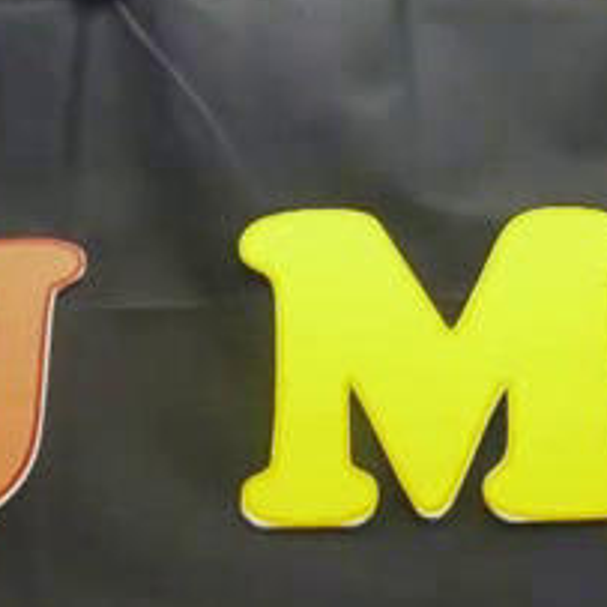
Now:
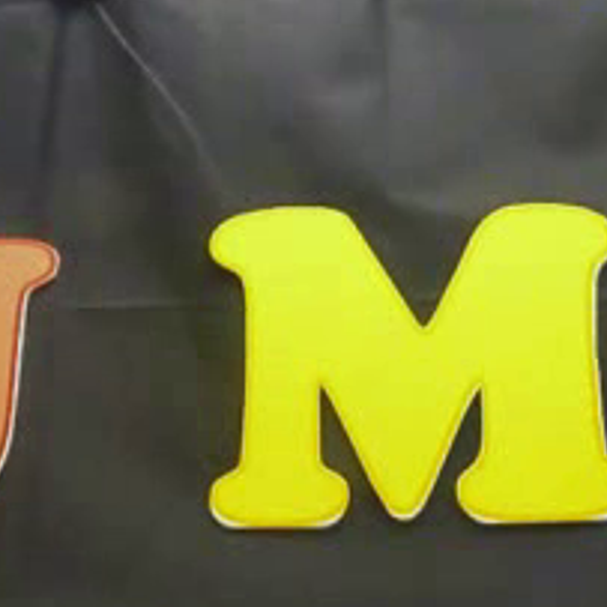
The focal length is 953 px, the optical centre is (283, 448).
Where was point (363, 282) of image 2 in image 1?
[390, 284]
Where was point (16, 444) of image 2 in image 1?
[44, 445]
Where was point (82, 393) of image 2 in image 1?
[109, 393]
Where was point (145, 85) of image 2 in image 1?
[169, 85]
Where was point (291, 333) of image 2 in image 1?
[320, 334]
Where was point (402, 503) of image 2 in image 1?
[430, 502]
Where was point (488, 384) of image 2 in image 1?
[514, 385]
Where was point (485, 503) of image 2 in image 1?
[512, 502]
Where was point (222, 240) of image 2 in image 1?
[250, 242]
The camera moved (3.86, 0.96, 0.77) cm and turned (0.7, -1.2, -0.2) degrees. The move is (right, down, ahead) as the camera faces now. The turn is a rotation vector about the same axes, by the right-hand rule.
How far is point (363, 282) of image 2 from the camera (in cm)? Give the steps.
In image 1: (390, 284)
Lens distortion: too large to triangulate
Depth by eye ≈ 75.8 cm
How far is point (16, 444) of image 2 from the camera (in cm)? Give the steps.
In image 1: (44, 445)
Lens distortion: too large to triangulate
Depth by eye ≈ 74.6 cm
